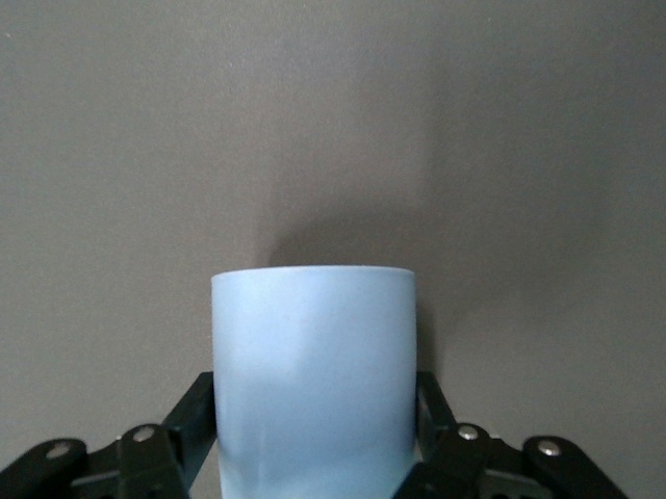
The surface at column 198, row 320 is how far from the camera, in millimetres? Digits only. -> 193
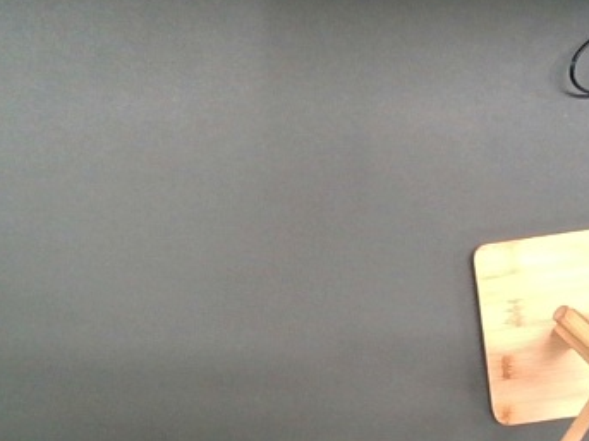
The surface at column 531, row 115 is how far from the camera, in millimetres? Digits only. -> 540
